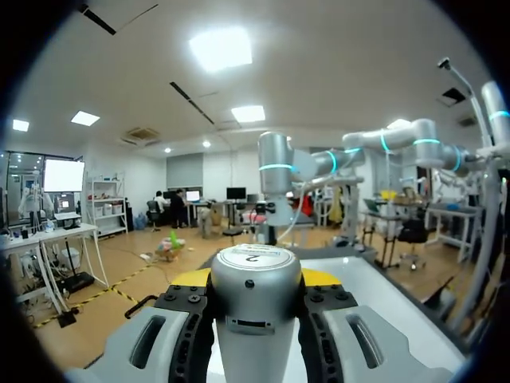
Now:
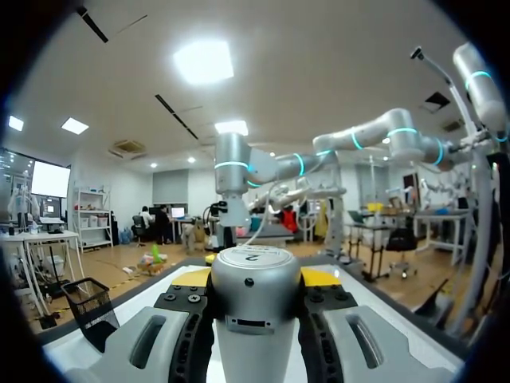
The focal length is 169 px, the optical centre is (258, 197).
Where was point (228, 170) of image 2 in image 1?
[274, 172]
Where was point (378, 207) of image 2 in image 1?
[391, 195]
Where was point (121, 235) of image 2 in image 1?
[136, 221]
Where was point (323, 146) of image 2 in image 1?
[353, 144]
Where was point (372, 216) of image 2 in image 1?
[385, 204]
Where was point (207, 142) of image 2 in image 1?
[223, 127]
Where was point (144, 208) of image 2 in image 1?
[158, 193]
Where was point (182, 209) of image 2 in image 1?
[196, 192]
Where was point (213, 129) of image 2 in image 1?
[230, 114]
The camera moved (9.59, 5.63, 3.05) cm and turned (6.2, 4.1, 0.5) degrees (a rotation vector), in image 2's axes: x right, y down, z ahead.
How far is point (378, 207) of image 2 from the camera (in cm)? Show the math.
In image 1: (391, 195)
Lens distortion: too large to triangulate
Depth ≈ 373.6 cm
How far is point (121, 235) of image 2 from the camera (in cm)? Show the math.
In image 1: (136, 221)
Lens distortion: too large to triangulate
Depth ≈ 367.9 cm
